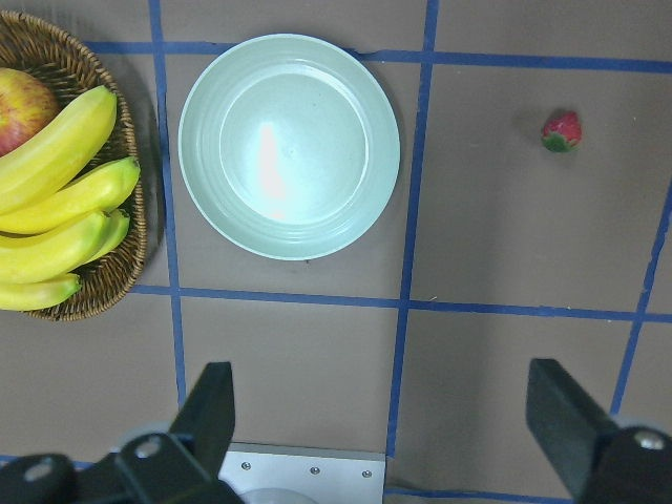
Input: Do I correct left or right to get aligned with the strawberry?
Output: right
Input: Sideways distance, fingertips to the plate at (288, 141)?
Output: 7.0 centimetres to the left
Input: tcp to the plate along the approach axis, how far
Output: 31.0 centimetres
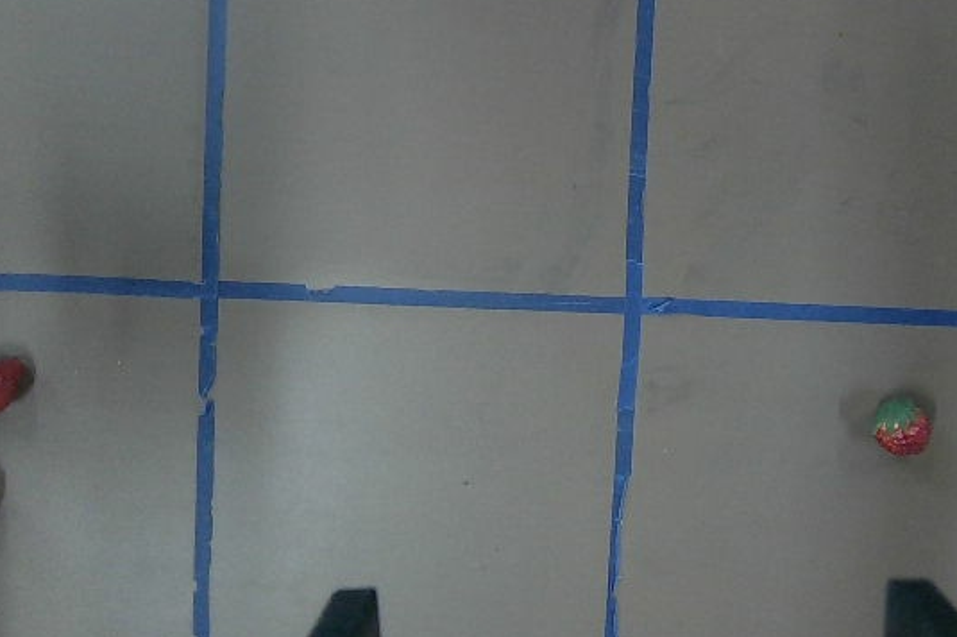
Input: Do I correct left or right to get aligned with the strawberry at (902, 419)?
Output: right
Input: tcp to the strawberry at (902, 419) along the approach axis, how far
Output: 31.0 centimetres
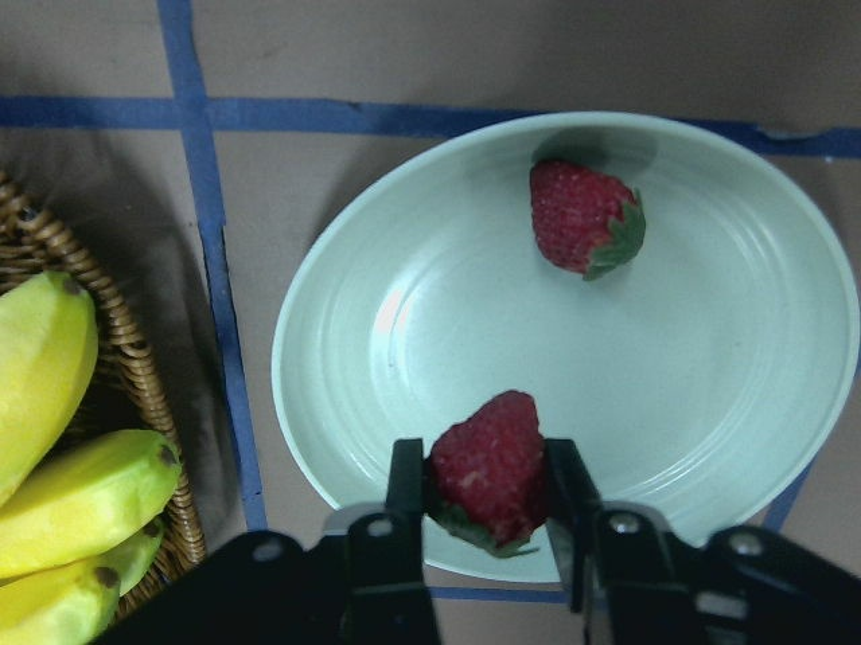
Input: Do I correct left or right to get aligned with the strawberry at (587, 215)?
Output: right
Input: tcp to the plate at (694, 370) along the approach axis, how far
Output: 7.7 centimetres
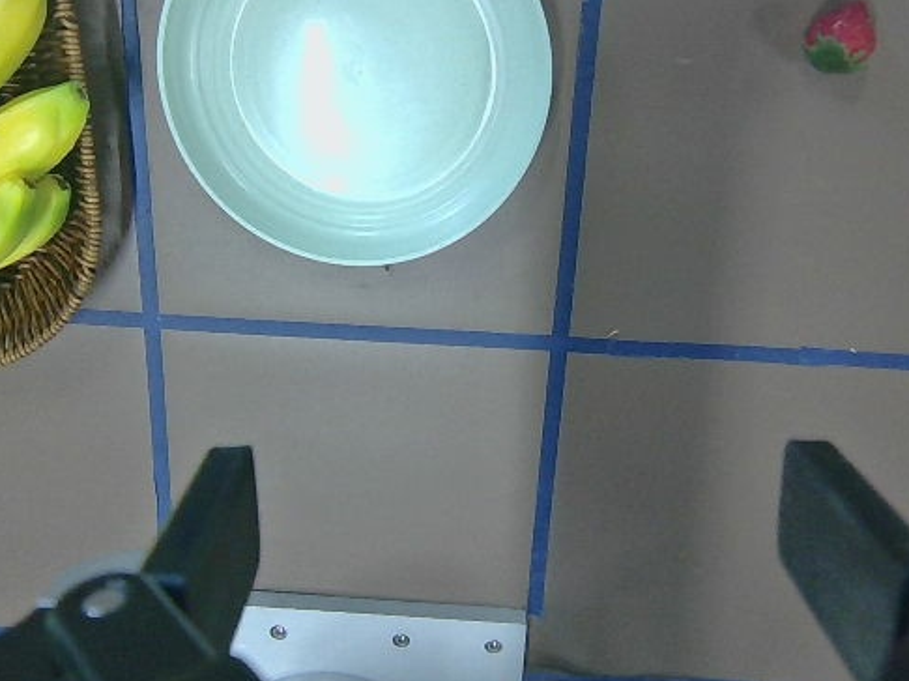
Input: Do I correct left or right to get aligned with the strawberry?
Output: right
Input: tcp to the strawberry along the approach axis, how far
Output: 28.2 centimetres
